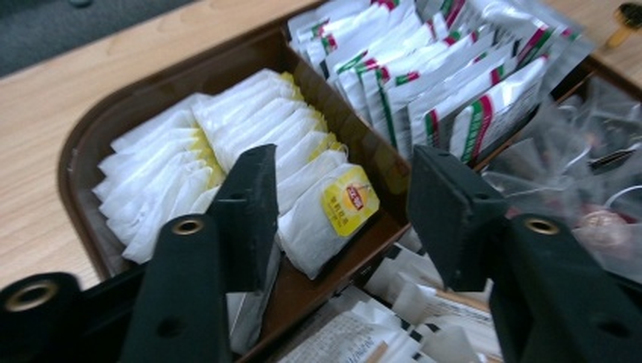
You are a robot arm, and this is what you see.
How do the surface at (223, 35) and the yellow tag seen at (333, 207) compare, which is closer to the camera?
yellow tag seen at (333, 207)

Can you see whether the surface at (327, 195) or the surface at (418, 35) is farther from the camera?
surface at (418, 35)

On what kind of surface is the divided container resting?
On a light wood-coloured surface

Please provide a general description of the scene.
A dark brown divided container rests on a light wood surface and holds rows of tea bags, slim sachets and other packets. Some items in clear plastic wrapping are visible on the right. A black gripper extends into the foreground with its two fingers apart above the container.

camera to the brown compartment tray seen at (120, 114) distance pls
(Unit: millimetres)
154

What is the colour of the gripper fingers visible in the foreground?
Black

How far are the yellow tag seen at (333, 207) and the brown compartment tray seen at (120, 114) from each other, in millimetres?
111

